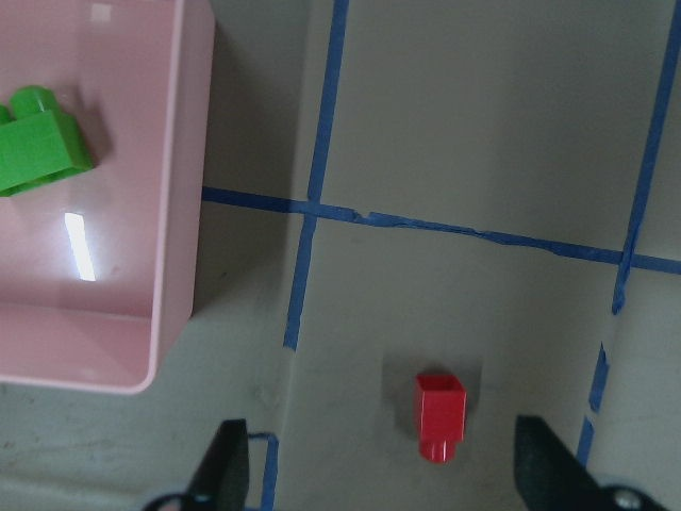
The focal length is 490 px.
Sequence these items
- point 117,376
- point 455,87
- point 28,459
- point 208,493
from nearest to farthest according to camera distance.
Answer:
point 208,493 → point 117,376 → point 455,87 → point 28,459

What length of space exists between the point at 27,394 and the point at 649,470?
486mm

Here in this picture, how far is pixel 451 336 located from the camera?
1.211ft

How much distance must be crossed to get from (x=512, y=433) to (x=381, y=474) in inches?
10.94

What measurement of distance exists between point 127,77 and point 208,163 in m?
0.08

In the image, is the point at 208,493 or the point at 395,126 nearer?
the point at 208,493

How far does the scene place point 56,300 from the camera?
35.3 centimetres

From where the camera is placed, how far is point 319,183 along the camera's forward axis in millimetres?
350

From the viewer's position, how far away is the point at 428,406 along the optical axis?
343 millimetres

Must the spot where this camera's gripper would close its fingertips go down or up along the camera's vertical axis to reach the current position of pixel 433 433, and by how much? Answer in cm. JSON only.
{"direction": "down", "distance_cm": 6.8}

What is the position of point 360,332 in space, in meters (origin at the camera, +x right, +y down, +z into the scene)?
(0.010, 0.060, 0.367)

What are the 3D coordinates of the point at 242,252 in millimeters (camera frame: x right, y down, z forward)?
(-76, 0, 356)

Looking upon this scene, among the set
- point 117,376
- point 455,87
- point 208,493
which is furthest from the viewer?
point 455,87

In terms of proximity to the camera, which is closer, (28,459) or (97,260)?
(97,260)

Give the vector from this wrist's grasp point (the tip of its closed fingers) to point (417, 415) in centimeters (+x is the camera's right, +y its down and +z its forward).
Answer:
(4.0, 5.9, 19.7)

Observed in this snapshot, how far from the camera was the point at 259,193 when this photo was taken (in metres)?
0.35

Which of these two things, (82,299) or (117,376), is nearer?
(117,376)

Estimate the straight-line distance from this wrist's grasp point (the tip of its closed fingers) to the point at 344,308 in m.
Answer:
0.21

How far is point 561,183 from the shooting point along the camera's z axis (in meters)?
0.35

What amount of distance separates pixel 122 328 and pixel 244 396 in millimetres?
101

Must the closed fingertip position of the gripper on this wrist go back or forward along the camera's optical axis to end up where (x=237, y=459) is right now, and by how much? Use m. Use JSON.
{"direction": "back", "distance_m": 0.037}

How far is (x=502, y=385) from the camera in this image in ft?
1.23

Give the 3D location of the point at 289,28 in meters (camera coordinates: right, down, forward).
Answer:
(-0.039, -0.153, 0.335)

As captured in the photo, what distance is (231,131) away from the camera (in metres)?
0.34

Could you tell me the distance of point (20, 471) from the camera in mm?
375

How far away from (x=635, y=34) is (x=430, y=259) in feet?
0.70

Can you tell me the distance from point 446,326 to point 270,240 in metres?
0.14
